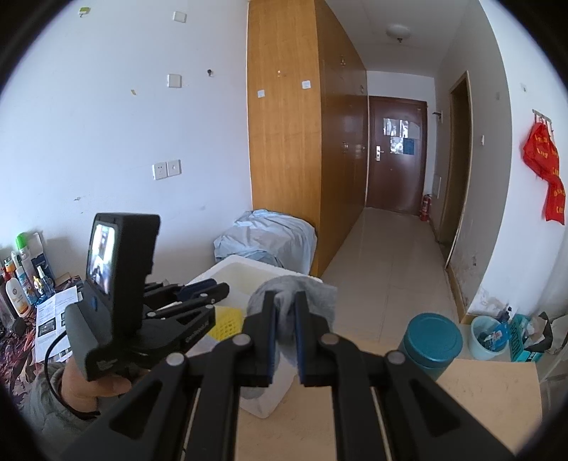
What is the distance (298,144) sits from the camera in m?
1.387

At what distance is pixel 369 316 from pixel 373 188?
9.032ft

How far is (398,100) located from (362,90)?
775mm

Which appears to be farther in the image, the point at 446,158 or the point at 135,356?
the point at 446,158

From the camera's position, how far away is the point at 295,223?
4.988ft

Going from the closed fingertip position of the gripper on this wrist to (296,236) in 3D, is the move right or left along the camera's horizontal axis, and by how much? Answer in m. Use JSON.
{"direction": "right", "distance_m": 0.077}

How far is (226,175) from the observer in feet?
4.689

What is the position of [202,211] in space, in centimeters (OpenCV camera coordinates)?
(-51.8, -18.9, 130.3)

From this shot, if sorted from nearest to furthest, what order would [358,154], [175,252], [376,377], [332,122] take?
[376,377] < [175,252] < [332,122] < [358,154]

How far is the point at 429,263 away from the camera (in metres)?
1.935

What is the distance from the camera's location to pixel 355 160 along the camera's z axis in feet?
7.872

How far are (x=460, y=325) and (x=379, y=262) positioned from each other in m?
1.053

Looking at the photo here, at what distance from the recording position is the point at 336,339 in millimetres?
77

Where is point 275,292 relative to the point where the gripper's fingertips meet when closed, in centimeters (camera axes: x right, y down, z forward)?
(-0.6, -0.8, -1.1)

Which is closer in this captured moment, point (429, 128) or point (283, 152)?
point (283, 152)

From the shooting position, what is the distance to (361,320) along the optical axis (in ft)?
4.457

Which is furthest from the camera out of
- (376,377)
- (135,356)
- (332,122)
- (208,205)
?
(332,122)

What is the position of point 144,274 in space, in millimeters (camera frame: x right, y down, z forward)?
(-87, 21, 114)

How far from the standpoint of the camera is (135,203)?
88.7 centimetres

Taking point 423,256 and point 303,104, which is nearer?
point 303,104

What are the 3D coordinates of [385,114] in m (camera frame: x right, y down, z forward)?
(1.683, -2.114, 2.895)

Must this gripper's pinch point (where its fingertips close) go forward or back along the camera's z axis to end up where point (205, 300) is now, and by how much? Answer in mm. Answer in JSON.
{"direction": "forward", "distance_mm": 61}

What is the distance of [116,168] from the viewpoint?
74.5 centimetres

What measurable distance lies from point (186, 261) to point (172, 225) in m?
0.255

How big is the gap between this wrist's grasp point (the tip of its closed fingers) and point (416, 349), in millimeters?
191

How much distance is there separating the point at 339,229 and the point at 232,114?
1.467m

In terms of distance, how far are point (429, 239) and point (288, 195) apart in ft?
6.897
